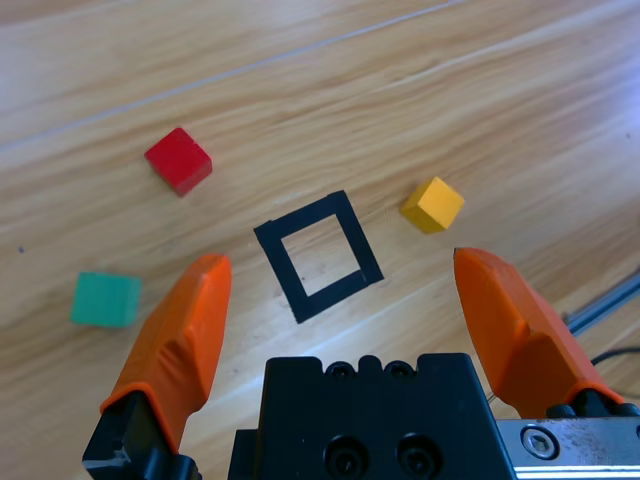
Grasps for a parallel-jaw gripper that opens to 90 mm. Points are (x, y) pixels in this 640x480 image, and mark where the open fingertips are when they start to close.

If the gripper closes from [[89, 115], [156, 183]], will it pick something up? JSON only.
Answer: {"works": false, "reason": "finger_hits_object"}

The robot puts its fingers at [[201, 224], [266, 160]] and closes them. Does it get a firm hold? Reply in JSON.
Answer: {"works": false, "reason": "misses"}

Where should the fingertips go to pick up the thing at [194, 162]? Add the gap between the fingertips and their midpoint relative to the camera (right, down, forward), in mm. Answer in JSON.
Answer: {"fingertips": [[154, 188], [207, 146]], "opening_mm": 62, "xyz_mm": [-127, -71, 363]}

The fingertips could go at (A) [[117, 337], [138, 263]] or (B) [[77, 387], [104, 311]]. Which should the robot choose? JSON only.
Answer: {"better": "A", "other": "finger_hits_object"}

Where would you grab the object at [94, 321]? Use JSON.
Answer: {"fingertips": [[73, 294], [153, 302]]}

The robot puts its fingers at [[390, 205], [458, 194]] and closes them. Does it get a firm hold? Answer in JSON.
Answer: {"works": true}

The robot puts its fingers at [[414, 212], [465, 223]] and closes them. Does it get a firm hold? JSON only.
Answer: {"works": false, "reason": "finger_hits_object"}

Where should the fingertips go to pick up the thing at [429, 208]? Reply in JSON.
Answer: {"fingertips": [[420, 242], [429, 174]]}

